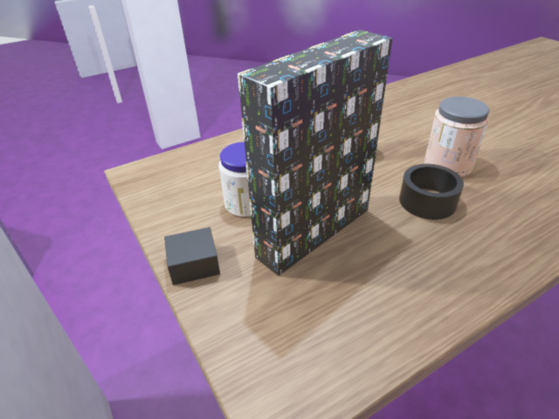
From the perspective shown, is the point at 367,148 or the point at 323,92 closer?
the point at 323,92

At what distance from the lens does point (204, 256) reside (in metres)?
0.57

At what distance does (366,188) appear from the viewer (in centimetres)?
66.1

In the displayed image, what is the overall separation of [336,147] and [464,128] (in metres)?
0.29

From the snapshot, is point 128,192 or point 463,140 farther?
point 128,192

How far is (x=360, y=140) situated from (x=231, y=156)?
0.665 ft

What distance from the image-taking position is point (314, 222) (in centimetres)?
59.6

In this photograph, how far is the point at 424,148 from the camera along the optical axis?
85.3 centimetres

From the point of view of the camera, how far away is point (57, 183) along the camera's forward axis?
2.12m

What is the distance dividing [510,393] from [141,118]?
7.976ft

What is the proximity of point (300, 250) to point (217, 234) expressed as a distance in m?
0.15

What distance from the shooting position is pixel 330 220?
2.057 feet

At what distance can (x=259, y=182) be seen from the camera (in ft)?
1.68

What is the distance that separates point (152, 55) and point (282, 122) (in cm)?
184.7

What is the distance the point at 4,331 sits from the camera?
1.865 feet

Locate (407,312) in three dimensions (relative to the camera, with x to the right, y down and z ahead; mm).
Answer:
(169, 135, 542)

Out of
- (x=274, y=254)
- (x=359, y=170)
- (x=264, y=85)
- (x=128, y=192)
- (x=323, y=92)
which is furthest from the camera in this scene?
(x=128, y=192)

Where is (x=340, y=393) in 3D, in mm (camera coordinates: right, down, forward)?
(68, 206, 461)

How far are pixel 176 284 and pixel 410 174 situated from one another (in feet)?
1.40

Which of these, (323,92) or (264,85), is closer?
(264,85)

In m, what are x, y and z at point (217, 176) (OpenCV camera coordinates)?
(-0.121, -0.063, 0.795)

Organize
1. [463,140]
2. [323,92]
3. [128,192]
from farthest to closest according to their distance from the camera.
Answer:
[128,192], [463,140], [323,92]

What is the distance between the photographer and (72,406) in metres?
0.78
